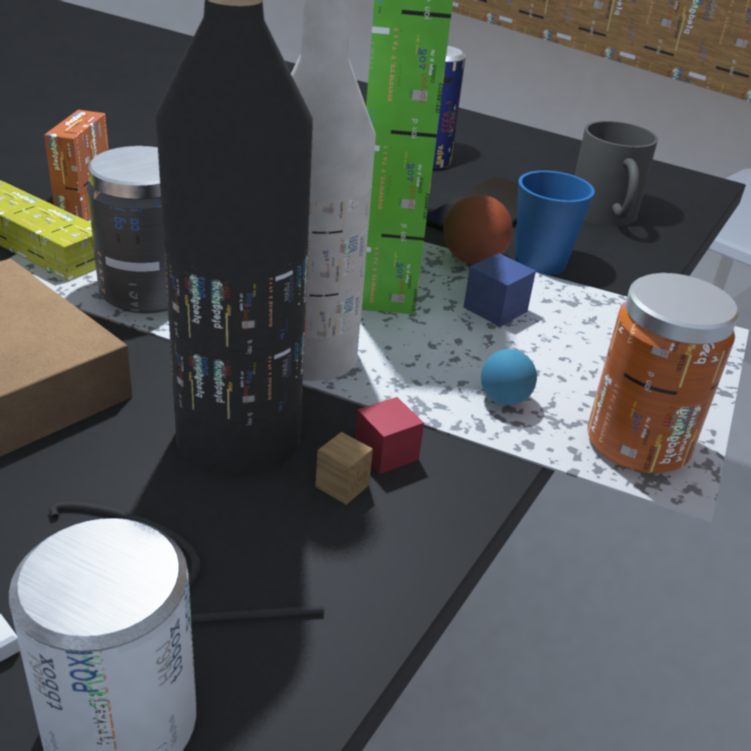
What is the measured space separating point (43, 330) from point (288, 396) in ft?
0.642

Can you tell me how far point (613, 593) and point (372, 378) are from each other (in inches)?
39.10

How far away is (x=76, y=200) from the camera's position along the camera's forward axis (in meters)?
0.860

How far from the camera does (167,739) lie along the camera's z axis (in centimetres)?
41.5

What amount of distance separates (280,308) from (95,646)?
0.242 m

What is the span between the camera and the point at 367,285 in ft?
2.538

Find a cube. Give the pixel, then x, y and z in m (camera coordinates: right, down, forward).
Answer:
(499, 289), at (0.106, -0.074, 0.768)

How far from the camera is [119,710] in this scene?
0.383 meters

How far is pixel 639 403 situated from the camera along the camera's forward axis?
23.68 inches

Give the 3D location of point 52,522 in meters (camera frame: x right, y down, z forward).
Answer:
(-0.201, 0.091, 0.555)

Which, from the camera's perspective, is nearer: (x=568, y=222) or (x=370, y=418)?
(x=370, y=418)

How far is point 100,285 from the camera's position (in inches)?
29.68

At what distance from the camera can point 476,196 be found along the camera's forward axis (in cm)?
84.8

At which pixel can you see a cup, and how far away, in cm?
[550, 218], 83.1 cm

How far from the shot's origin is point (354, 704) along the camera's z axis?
0.467m

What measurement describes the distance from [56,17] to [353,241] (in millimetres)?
1104

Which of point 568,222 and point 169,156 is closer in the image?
point 169,156

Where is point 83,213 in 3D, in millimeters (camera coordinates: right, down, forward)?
(-285, -158, 871)

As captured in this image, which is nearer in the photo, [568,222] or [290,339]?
[290,339]
